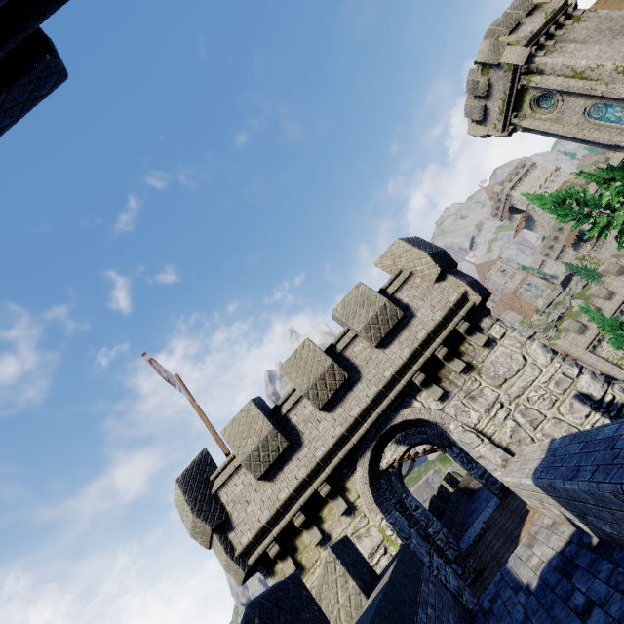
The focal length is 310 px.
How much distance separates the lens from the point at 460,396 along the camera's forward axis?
8.59 metres

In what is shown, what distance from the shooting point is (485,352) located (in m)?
8.86

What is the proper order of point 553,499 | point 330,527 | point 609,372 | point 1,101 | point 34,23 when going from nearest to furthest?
point 34,23 → point 1,101 → point 553,499 → point 330,527 → point 609,372

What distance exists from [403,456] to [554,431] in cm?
898

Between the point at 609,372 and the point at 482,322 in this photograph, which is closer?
the point at 482,322

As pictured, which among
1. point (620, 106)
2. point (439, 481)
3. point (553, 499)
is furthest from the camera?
point (439, 481)

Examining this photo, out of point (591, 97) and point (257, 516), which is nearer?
point (257, 516)

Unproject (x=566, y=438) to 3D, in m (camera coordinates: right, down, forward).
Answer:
(3.95, 1.96, 4.83)

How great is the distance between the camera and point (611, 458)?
3.04 m

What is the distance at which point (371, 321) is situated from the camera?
9422mm

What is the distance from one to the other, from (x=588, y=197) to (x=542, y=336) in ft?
187

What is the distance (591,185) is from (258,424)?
74.1 meters

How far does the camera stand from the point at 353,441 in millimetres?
8625

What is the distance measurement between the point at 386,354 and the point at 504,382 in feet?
10.3

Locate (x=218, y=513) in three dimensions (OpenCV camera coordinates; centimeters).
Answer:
(-262, 567, 879)

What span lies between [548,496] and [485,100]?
109ft

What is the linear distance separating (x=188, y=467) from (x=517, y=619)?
27.8ft

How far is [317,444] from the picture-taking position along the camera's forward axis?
8852 mm

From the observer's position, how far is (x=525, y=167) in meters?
74.2

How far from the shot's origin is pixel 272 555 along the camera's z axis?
26.7 feet

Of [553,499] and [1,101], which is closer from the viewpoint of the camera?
[1,101]

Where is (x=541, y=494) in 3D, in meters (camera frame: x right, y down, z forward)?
(3.75, 2.98, 5.09)

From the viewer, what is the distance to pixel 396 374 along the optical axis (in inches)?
352
